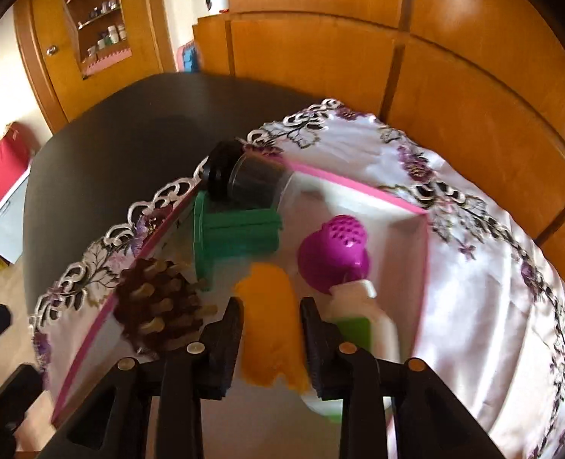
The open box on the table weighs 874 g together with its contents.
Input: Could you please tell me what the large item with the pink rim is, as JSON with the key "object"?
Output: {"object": "box"}
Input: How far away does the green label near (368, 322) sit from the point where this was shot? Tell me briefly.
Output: The camera is 10.4 cm from the green label near (368, 322).
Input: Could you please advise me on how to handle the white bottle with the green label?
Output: Grip it gently around its body and keep it upright in case it holds liquid.
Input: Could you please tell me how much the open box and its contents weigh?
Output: The open box and its contents weigh 874 g.
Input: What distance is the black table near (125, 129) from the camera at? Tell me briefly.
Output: 33.4 cm or so.
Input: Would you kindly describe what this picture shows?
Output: A black gripper is holding an orange object over an open box of assorted small items, which rests on a floral-patterned cloth on a dark table.
